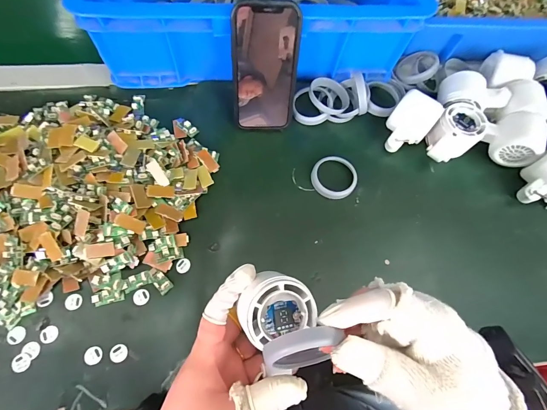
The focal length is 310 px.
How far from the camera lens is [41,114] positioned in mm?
415

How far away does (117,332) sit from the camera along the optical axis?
1.048ft

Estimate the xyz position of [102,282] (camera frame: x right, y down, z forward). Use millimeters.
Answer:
(-189, 85, 333)

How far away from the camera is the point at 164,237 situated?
0.357 m

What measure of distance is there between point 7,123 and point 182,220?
276 millimetres

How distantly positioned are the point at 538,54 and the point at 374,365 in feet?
1.908

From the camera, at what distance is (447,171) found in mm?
430

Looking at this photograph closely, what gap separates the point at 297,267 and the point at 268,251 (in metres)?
0.040

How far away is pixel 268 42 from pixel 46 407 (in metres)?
0.446

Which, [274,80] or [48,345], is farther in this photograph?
[274,80]

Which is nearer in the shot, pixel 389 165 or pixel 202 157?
pixel 202 157

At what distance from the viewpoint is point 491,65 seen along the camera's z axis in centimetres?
46.0

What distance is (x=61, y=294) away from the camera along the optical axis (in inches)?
13.08

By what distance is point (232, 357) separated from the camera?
0.849ft

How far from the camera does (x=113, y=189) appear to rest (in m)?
0.359

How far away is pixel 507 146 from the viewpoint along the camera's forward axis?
1.353 feet

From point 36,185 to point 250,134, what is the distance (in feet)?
0.862

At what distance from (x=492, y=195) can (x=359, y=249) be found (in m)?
0.214

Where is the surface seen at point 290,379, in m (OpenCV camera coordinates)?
(0.012, 0.124, 0.216)

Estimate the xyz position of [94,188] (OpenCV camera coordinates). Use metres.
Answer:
(-0.209, -0.020, 0.355)

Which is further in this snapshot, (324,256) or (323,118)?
(323,118)
